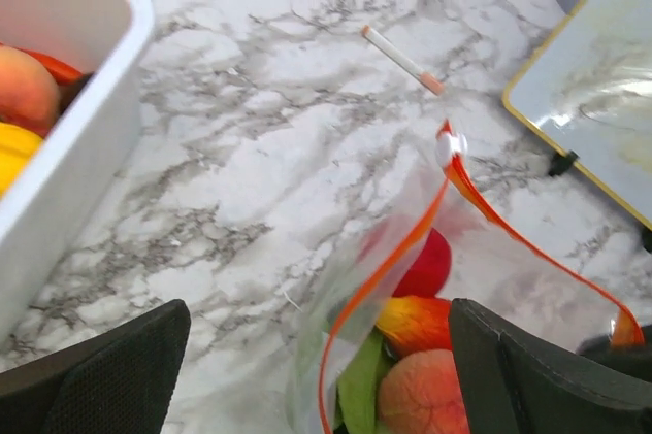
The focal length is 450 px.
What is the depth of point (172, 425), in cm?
36.8
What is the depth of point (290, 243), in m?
0.442
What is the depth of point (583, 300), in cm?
50.8
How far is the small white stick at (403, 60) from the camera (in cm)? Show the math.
True span ≈ 12.7 cm
Endpoints: (362, 28), (442, 91)
Apparent span = sqrt((442 - 362)^2 + (91 - 28)^2) = 102 px
Distance = focal length * true span / apparent span = 450 * 12.7 / 102 = 56.0 cm
